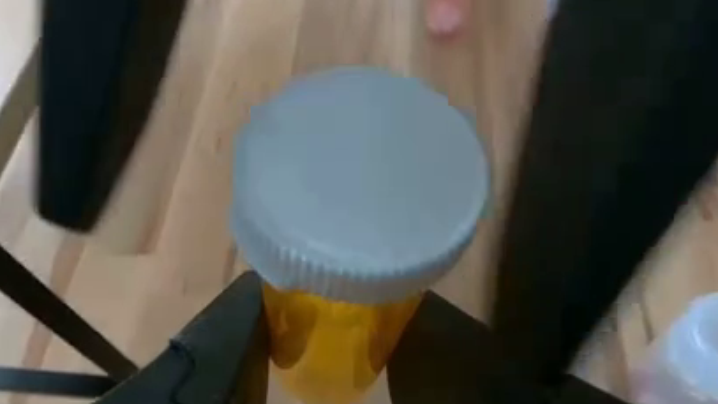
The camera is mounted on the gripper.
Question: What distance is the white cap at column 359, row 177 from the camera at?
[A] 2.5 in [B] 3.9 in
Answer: [A] 2.5 in

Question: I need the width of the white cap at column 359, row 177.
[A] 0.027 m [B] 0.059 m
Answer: [A] 0.027 m

